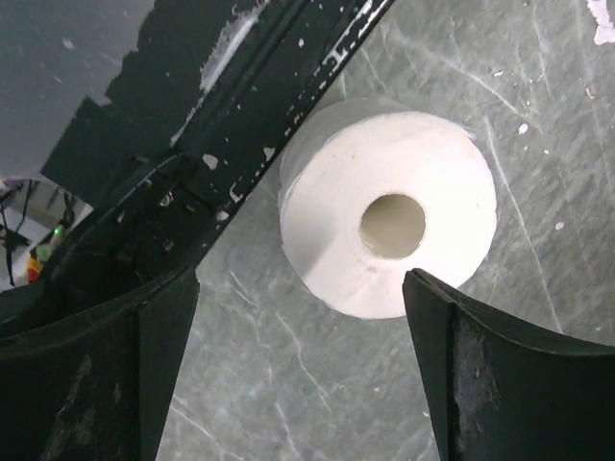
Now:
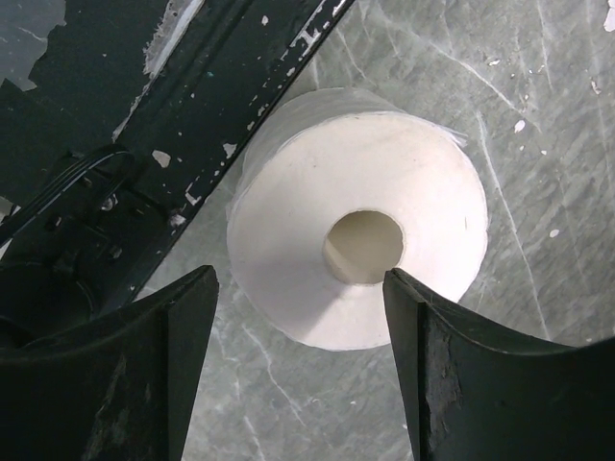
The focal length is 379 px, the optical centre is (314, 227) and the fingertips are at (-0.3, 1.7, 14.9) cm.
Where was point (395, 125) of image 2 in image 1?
[418, 122]
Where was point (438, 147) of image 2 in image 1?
[453, 140]
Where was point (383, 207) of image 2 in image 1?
[409, 191]
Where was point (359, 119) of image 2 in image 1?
[389, 118]
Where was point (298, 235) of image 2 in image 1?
[339, 215]
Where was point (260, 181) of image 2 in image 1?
[309, 170]
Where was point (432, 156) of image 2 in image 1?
[449, 147]
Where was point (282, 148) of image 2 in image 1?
[327, 142]
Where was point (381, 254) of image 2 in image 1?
[406, 231]
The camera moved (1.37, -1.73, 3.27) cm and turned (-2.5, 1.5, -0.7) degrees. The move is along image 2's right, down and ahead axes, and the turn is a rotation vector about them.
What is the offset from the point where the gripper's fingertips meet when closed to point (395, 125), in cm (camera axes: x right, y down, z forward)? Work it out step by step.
In image 1: (418, 122)
Lens distortion: small
Corrected for the turn = (418, 122) rotated by (2.5, -1.5, 0.7) degrees = (410, 106)
Parallax in y = 106 − 125 = -19 px
Pixels from centre = 106 − 227 = -121 px
Depth = (focal length × move down − pixels from centre × move ahead) / parallax = (379 × (-1.73) − (-121) × 3.27) / (-19) = (-655.67 − (-395.67)) / (-19) = -260 / (-19) = 13.7 cm
Right of the camera = (x − centre x) × depth / focal length = (395 − 314) × 13.7 / 379 = 2.9 cm
Down from the camera = (y − centre y) × depth / focal length = (125 − 227) × 13.7 / 379 = -3.7 cm
From the fingertips = (right, down, depth) − fingertips = (2.9, -3.7, 13.7) − (-0.3, 1.7, 14.9) = (3.2, -5.4, -1.2) cm
Is that point where the fingertips would close? no
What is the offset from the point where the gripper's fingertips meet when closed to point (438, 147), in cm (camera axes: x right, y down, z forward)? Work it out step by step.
In image 1: (453, 140)
Lens distortion: small
Corrected for the turn = (453, 140) rotated by (2.5, -1.5, 0.7) degrees = (444, 125)
Parallax in y = 125 − 147 = -22 px
Pixels from centre = 125 − 227 = -102 px
Depth = (focal length × move down − pixels from centre × move ahead) / parallax = (379 × (-1.73) − (-102) × 3.27) / (-22) = (-655.67 − (-333.54)) / (-22) = -322.13 / (-22) = 14.6 cm
Right of the camera = (x − centre x) × depth / focal length = (438 − 314) × 14.6 / 379 = 4.8 cm
Down from the camera = (y − centre y) × depth / focal length = (147 − 227) × 14.6 / 379 = -3.1 cm
From the fingertips = (right, down, depth) − fingertips = (4.8, -3.1, 14.6) − (-0.3, 1.7, 14.9) = (5.1, -4.8, -0.3) cm
Is that point where the fingertips would close? no
